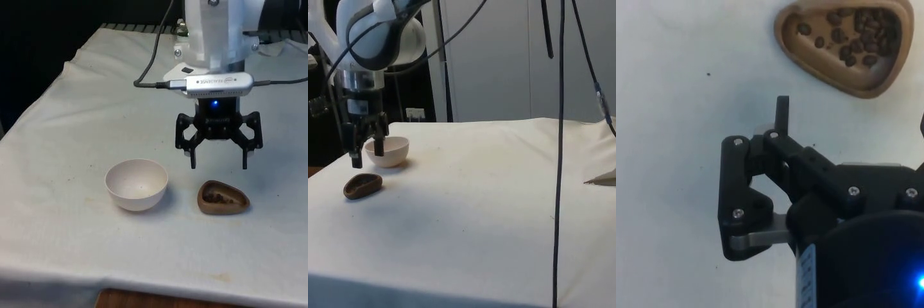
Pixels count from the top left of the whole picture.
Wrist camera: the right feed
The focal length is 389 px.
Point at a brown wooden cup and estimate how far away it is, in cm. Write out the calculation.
Location: (846, 45)
Edge pixels: (782, 49), (909, 49)
Size in pixels = 909 − 782 = 127 px
Actual size ≈ 8.9 cm
Depth = focal length × actual size / size in pixels = 389 × 8.9 / 127 = 27.3 cm
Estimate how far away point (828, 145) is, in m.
0.35
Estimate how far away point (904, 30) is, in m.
0.26
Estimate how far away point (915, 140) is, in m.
0.34
